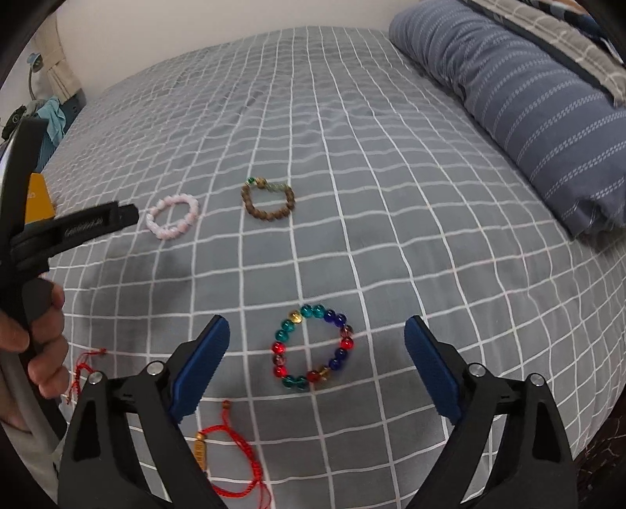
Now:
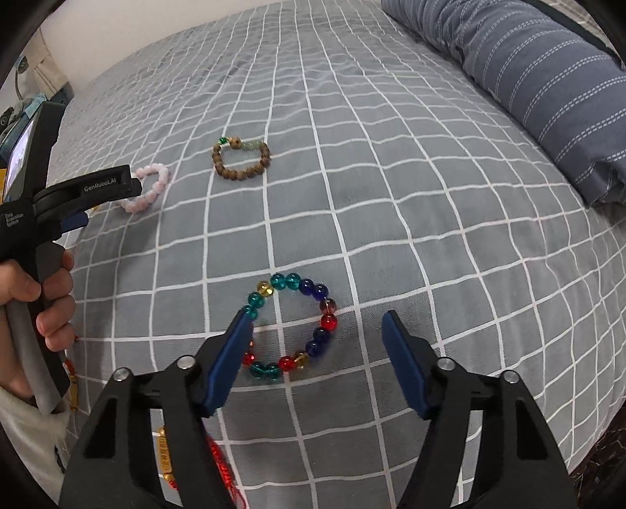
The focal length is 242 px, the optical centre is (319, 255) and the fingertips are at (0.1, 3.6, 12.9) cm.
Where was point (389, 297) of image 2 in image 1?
[394, 324]
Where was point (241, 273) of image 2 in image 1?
[274, 303]
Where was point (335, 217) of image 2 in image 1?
[351, 258]
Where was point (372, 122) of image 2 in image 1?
[382, 168]
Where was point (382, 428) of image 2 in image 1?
[388, 427]
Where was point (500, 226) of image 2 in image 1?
[487, 265]
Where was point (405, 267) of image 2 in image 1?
[408, 300]
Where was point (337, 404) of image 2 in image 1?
[351, 408]
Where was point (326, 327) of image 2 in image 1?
[345, 348]
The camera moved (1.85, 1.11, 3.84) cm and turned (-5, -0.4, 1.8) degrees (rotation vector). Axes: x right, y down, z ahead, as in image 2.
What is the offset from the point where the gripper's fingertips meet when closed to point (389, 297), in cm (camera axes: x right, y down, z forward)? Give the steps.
Same point in image 1: (394, 324)
Lens distortion: small
With the camera's turn undone = (394, 324) rotated by (5, 0.4, -1.8) degrees = (396, 299)
Disparity in x = 396 - 389 = 7 px, too small to triangulate
Depth ≈ 14.7 cm
Right of the camera ≈ 4.4 cm
Down from the camera ≈ 2.7 cm
Offset = (right, down, depth) - fingertips = (4.4, 2.7, 14.7) - (0.1, 3.6, 12.9) = (4.3, -0.9, 1.8) cm
Would closing now pinch that exact spot? no
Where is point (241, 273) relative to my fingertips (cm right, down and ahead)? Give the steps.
Same point in image 1: (274, 303)
Lens distortion: small
With the camera's turn undone = (274, 303) rotated by (5, 0.4, -1.8) degrees = (278, 283)
Disparity in x = 278 - 241 = 37 px
Pixels from centre = 278 - 319 = -41 px
Depth = (focal length * move right - pixels from centre * move ahead) / disparity = (242 * 1.85 - (-41) * 3.84) / 37 = (447.7 - (-157.44)) / 37 = 605.14 / 37 = 16.4 cm
Right of the camera ≈ -5.5 cm
Down from the camera ≈ 1.3 cm
Offset = (right, down, depth) - fingertips = (-5.5, 1.3, 16.4) - (0.1, 3.6, 12.9) = (-5.6, -2.3, 3.5) cm
Would closing now pinch that exact spot? no
